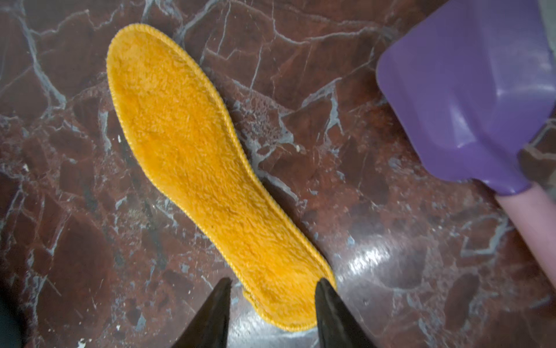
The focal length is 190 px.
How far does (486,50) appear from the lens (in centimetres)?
9.8

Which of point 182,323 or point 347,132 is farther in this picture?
point 182,323

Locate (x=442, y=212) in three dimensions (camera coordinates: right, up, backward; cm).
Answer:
(11.1, -2.2, -12.7)

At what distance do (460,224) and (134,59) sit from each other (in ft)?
0.811

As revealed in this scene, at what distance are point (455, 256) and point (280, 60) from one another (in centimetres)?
16.8

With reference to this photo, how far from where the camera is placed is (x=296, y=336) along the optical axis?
0.151 metres

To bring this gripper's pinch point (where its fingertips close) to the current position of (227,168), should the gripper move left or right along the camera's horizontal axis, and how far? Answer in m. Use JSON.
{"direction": "left", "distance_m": 0.032}

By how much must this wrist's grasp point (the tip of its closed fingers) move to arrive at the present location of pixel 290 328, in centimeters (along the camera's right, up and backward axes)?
(1.3, -5.4, -4.8)

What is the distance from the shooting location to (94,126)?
16.2 cm

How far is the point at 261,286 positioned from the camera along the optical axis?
14.4 cm

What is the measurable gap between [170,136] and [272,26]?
0.101m

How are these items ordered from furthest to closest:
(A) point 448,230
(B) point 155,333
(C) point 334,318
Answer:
(B) point 155,333 → (A) point 448,230 → (C) point 334,318

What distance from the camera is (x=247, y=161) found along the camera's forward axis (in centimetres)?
13.8

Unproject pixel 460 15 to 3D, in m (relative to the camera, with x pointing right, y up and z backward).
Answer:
(0.094, 0.074, -0.097)

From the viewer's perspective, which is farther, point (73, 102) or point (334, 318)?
point (73, 102)

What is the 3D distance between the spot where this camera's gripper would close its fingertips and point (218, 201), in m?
0.069

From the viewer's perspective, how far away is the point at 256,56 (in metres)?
0.135

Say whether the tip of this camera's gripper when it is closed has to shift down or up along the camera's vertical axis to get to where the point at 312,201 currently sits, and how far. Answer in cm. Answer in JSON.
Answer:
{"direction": "up", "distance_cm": 3.3}

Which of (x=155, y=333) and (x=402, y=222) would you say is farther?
(x=155, y=333)

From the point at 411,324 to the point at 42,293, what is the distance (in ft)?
1.075

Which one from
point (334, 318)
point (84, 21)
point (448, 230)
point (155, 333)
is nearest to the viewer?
point (334, 318)

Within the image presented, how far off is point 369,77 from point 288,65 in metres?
0.053

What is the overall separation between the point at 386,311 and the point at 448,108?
0.426 feet

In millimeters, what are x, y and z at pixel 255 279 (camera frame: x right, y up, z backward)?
(-12, -71, -144)

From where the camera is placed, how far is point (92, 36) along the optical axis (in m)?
0.153

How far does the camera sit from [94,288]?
0.589 ft

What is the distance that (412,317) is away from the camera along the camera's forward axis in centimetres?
13.7
